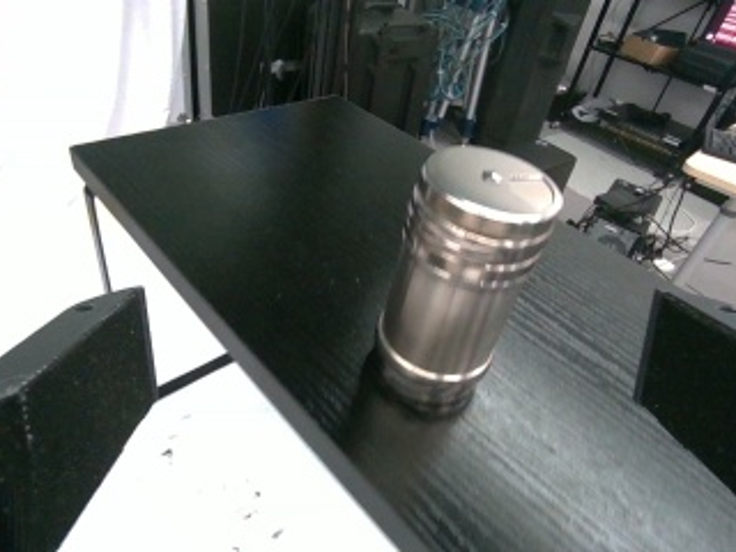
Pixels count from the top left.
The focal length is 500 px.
Operator: How far is it from the metal cylinder at x=463, y=281 over to point x=336, y=173 in cm? Answer in a sentence.
Robot: It's about 17.2 centimetres.
Operator: Compare point x=270, y=412 with point x=438, y=173: which one is closer to the camera? Answer in a sentence.
Robot: That would be point x=438, y=173.
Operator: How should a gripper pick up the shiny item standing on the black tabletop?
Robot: Close the jaws evenly around the middle of its sides and lift it straight up, since its smooth surface may slip.
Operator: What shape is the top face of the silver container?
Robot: Round, like a disc
Operator: What is the distance between the camera and point x=19, y=173 in cm? Answer in a sentence.
Robot: I'd estimate 153.1 centimetres.
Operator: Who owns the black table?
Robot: Can't tell from the photo
Operator: Point x=336, y=173 is further than the metal cylinder at x=463, y=281 by how much in cm? Answer in a sentence.
Robot: I'd say 15.4 centimetres.
